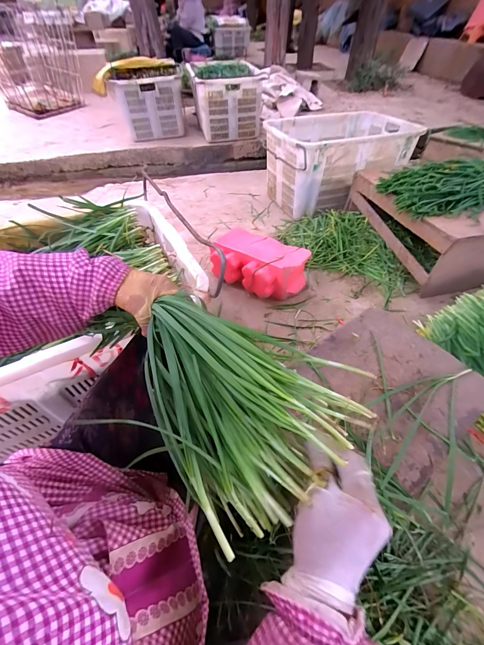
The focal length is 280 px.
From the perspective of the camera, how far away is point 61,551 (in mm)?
177

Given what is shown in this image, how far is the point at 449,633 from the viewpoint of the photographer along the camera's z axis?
466mm

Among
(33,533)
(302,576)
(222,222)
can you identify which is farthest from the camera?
(222,222)

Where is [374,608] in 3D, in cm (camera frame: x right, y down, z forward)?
(22.5, 48.5, 46.9)

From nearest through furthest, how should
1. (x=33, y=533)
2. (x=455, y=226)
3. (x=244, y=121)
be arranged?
(x=33, y=533) → (x=455, y=226) → (x=244, y=121)

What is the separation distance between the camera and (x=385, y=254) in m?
1.135

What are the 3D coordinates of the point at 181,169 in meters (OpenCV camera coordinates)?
(-0.440, -1.106, 2.001)

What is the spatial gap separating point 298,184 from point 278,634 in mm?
1412

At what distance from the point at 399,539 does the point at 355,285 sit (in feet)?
2.588

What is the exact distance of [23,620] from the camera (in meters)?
0.130

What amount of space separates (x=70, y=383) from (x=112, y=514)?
286 mm

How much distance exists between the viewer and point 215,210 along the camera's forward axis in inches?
58.80

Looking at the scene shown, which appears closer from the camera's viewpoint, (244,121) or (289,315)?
(289,315)

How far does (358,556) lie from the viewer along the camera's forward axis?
205 mm

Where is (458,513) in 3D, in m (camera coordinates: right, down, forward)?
(0.451, 0.398, 0.577)

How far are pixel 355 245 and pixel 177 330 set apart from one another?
107.4cm

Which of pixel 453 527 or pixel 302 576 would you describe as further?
pixel 453 527

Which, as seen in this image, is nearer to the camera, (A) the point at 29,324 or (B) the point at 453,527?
(A) the point at 29,324

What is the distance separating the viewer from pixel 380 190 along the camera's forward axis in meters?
1.062

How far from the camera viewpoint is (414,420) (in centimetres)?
50.2

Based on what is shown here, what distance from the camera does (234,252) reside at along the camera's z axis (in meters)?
1.008

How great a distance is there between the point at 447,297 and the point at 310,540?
1.091m

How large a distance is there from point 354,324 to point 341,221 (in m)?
0.708
